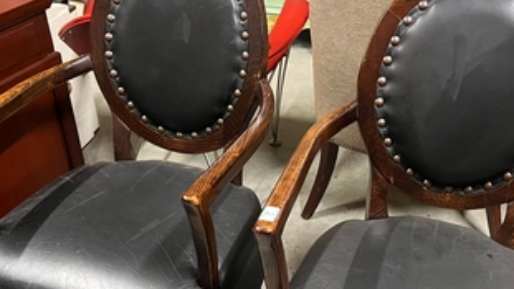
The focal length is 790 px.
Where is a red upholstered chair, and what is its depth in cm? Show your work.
Location: (275, 58)
Opposite edges: (80, 55), (288, 48)
Apparent size = √((288 − 80)² + (55 − 48)²) = 208 px
Actual size ≈ 57.5 cm
Depth = focal length × actual size ÷ apparent size = 790 × 57.5 ÷ 208 = 218.4 cm
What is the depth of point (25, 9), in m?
1.716
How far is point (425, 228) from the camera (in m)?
1.513
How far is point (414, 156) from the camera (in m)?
1.499
